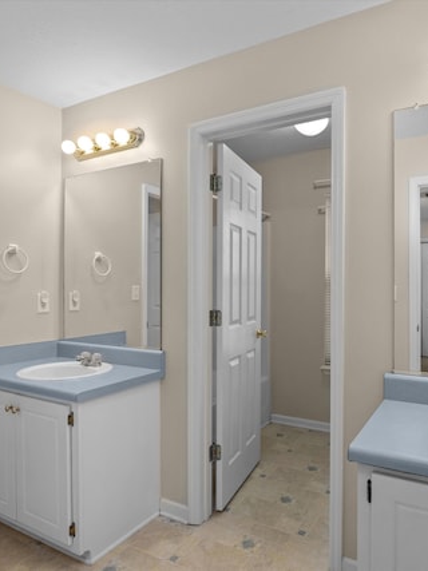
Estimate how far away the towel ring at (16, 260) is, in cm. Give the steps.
Edges: (14, 243), (14, 274)
Physical span ≈ 18.1 cm
Apparent span = 274 - 243 = 31 px
Focal length ≈ 400 px
Depth = focal length × physical span / apparent span = 400 × 18.1 / 31 = 233.5 cm
